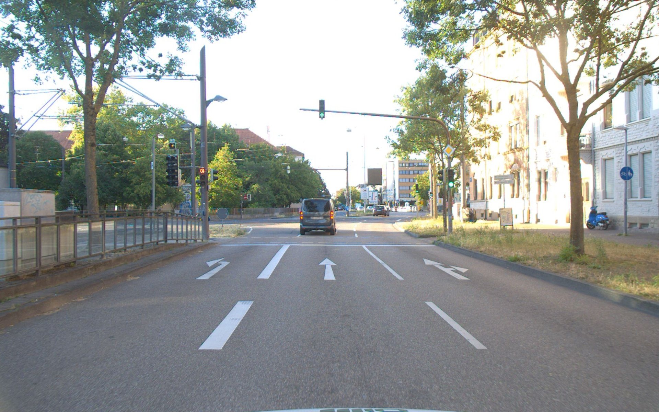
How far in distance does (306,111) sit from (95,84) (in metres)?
13.1

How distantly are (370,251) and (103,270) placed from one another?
9917mm

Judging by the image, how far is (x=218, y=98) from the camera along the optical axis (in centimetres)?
2524

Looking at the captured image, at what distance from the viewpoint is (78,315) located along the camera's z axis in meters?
7.98

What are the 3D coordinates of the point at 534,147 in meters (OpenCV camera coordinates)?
(13.86, -3.68, 38.55)

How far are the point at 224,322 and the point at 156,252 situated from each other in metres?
8.81

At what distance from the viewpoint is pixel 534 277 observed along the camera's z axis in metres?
12.6

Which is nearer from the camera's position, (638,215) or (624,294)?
(624,294)

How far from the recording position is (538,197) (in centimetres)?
3833

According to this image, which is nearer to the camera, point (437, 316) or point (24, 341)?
point (24, 341)

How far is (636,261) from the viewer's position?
13.2 m

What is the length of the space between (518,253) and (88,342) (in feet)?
40.5

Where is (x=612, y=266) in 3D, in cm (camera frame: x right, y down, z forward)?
(627, 137, 1250)

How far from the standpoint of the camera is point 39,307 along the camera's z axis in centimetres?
791

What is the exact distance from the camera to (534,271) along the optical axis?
13.0 m

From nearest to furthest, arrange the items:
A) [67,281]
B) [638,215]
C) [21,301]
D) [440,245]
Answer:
[21,301], [67,281], [440,245], [638,215]

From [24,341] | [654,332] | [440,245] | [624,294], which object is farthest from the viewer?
[440,245]

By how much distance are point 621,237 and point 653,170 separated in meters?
4.35

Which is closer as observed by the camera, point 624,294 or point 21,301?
point 21,301

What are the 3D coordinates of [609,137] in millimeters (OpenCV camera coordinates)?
(14261, -3237, 28754)

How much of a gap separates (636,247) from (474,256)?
16.6 feet

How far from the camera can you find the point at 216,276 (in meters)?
12.3

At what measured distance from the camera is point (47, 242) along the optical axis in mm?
9801
